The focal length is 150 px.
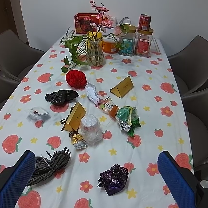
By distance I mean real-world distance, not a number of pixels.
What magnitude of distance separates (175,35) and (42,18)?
1171 millimetres

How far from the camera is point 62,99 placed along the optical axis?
55.6cm

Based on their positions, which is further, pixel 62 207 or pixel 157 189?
pixel 157 189

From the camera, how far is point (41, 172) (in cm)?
37.2

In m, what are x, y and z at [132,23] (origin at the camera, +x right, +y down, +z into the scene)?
(0.238, -0.661, 1.089)

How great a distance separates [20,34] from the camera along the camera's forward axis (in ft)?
7.875

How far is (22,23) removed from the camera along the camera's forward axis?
2.226 meters

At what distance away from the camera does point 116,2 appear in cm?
97.5

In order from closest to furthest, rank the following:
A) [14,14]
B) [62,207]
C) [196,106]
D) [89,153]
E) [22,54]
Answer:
[62,207] < [89,153] < [196,106] < [22,54] < [14,14]

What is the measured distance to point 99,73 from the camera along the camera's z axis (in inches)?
28.88

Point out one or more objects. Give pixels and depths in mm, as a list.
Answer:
- purple wrapper [114, 179]: 363 mm

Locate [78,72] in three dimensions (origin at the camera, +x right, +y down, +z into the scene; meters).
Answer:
(-0.108, -0.132, 0.620)

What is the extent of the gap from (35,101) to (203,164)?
0.887 meters

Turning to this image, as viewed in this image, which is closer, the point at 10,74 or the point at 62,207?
the point at 62,207

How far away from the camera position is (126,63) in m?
0.807

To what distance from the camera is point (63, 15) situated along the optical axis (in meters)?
1.099

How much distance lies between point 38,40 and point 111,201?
4.844 ft

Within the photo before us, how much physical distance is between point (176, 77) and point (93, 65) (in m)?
0.808
